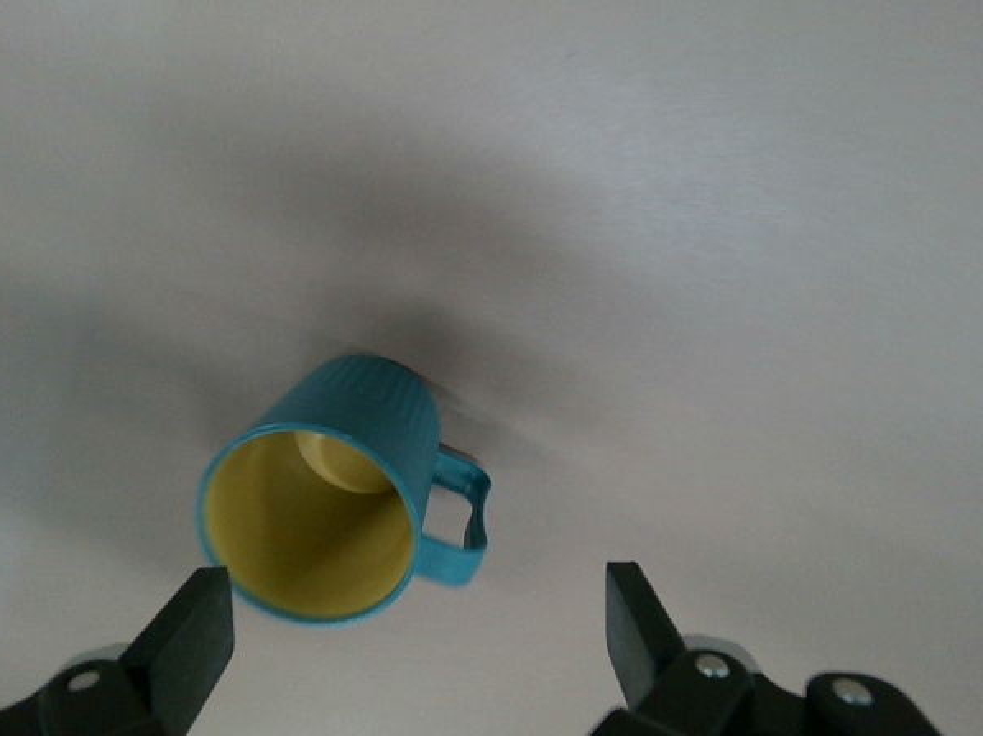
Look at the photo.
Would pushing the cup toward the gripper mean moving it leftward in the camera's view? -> no
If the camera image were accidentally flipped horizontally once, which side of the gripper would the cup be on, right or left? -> right
